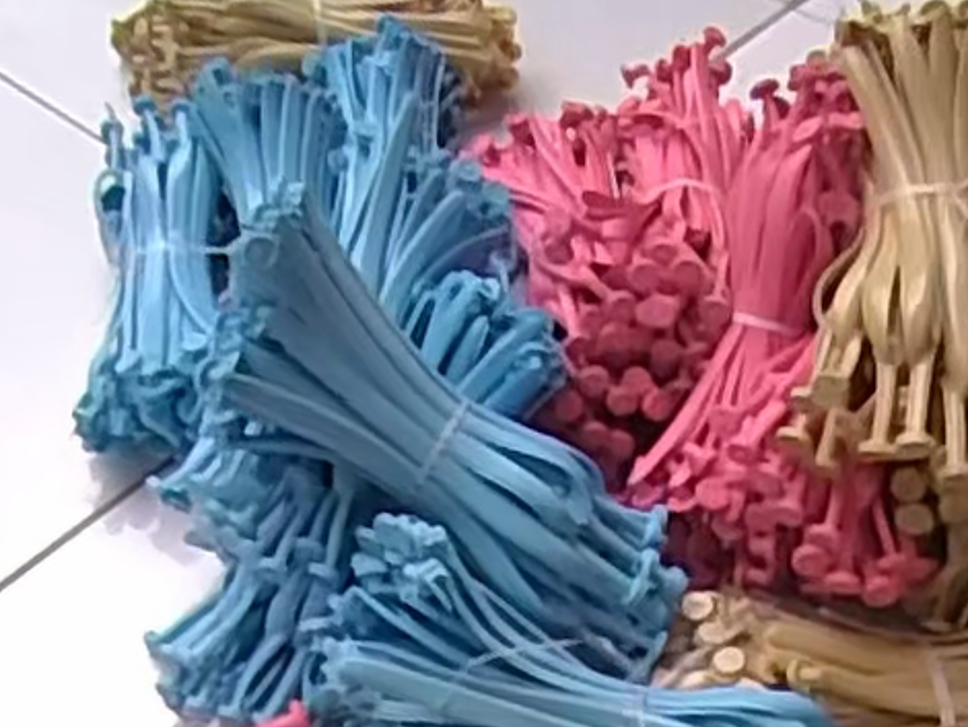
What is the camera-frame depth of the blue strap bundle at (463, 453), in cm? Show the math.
Edges: (229, 262), (660, 654)
Physical size across the view ≈ 22.3 cm
Size in the image = √((660 - 229)² + (654 - 262)²) = 583 px
Focal length ≈ 1390 px
Depth = focal length × physical size / size in the image = 1390 × 22.3 / 583 = 53.2 cm
